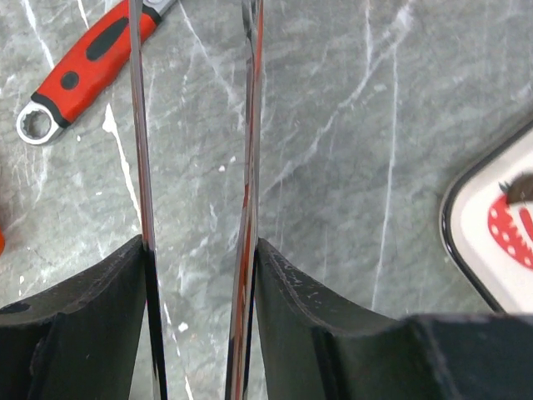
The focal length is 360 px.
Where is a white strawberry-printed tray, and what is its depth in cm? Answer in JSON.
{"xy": [505, 212], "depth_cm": 25.9}
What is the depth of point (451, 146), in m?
0.264
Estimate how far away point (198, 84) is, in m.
0.269
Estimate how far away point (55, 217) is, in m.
0.271
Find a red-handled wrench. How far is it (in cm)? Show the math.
Pixel: (86, 71)
Endpoints: (22, 138), (127, 26)
Apparent span = sqrt((127 - 22)**2 + (138 - 26)**2) = 154 px
Physical span ~ 11.1 cm
Distance = focal length * physical span / apparent span = 360 * 11.1 / 154 = 25.9 cm
